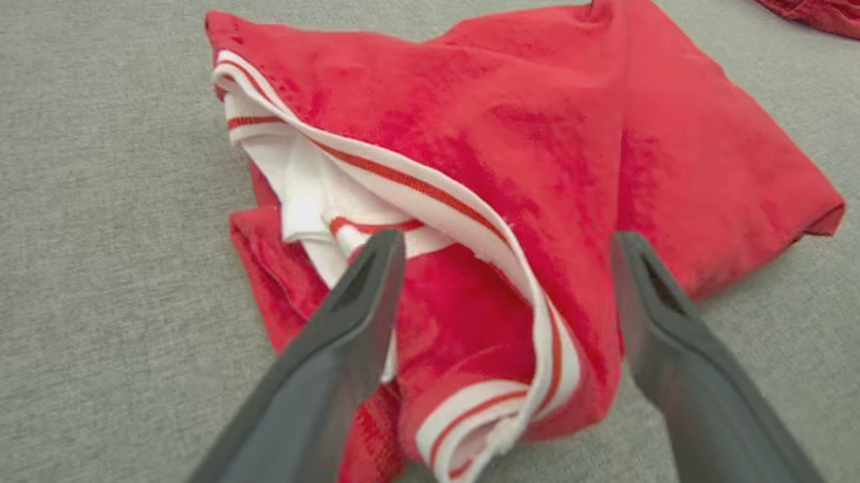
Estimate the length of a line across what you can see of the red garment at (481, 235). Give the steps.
Physical size ≈ 20.7 cm
Edge pixels: (244, 264), (837, 193)
Apparent size = √((837 − 244)² + (264 − 193)²) = 597 px
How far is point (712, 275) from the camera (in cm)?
15.7
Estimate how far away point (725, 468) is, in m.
0.062
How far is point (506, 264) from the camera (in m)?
0.130
